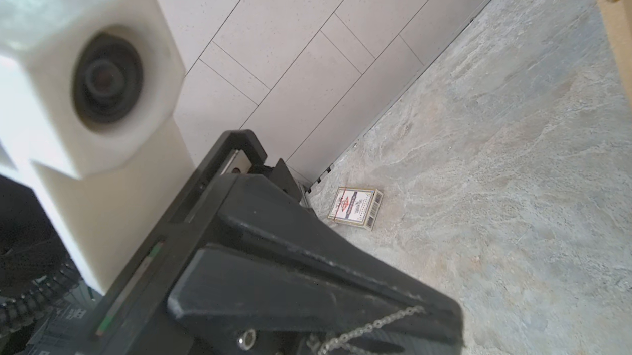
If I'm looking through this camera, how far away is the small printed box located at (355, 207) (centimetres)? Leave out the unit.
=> 55.5
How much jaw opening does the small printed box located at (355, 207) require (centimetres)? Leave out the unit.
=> 5.8
